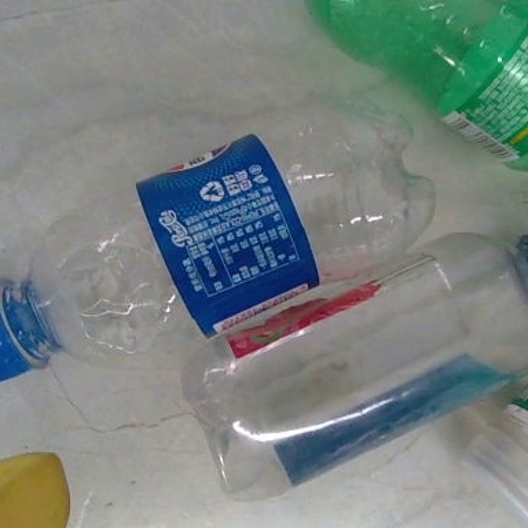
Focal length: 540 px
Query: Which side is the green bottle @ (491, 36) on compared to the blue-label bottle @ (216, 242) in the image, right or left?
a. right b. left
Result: a
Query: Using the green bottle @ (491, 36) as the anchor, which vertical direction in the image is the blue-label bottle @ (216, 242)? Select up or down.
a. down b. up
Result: a
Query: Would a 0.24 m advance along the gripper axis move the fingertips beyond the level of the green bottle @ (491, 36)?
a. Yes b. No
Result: a
